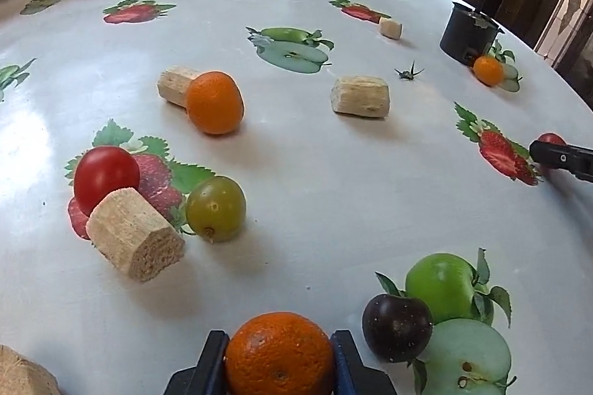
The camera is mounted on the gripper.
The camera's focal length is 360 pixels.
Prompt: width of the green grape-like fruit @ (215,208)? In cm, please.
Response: 2.6 cm

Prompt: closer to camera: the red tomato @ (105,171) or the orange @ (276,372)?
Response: the orange

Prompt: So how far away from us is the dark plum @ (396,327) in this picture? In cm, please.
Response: 12.2 cm

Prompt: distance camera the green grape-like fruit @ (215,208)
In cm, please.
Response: 14.0 cm

